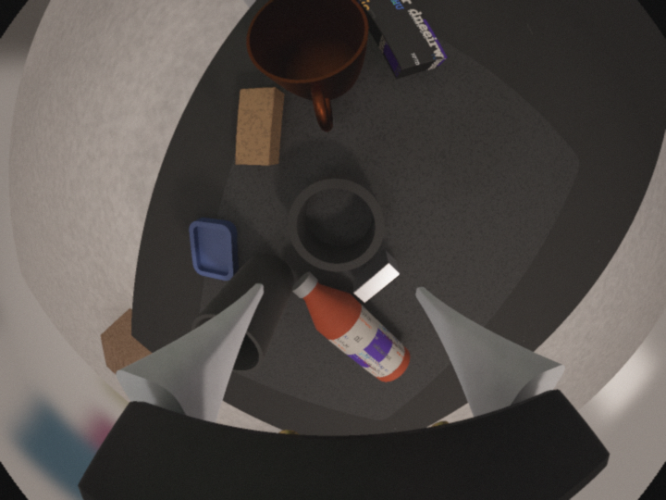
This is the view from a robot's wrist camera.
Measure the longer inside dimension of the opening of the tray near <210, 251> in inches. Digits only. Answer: 2.6
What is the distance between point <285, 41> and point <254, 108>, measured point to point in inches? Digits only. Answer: 3.2
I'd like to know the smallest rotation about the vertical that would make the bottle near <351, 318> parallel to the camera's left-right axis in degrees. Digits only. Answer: 47
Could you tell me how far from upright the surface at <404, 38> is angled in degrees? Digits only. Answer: 90
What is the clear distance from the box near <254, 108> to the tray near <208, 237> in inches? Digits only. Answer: 3.1
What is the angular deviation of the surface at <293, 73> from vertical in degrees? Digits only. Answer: 90
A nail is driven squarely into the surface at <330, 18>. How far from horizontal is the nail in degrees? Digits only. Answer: 3
